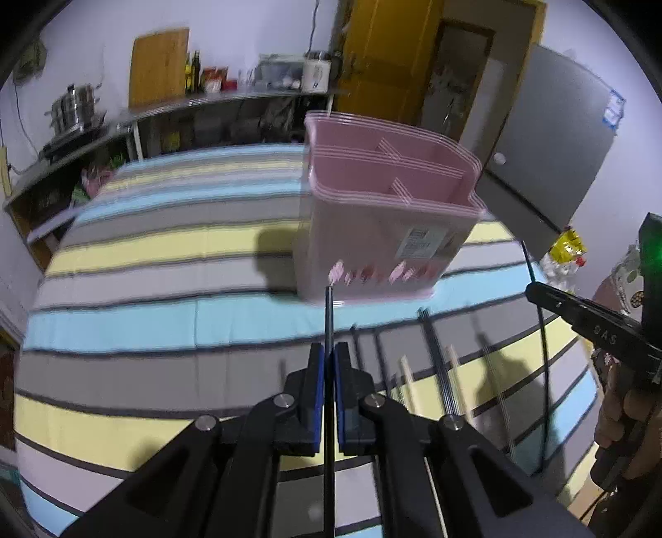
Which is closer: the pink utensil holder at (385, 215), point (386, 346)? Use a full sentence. Looking at the pink utensil holder at (385, 215) and point (386, 346), what sits nearer the lens is the pink utensil holder at (385, 215).
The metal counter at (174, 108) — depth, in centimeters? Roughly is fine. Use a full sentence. The metal counter at (174, 108) is at a depth of 71 centimeters.
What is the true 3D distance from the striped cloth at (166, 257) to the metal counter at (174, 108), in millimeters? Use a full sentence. The metal counter at (174, 108) lies at a distance from the striped cloth at (166, 257) of about 955 millimeters.
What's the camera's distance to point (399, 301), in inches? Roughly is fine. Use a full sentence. The camera sees point (399, 301) at a depth of 10 inches.
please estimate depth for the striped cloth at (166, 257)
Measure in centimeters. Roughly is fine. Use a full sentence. Looking through the camera, the striped cloth at (166, 257) is about 23 centimeters away.
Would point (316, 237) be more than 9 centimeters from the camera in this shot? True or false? true
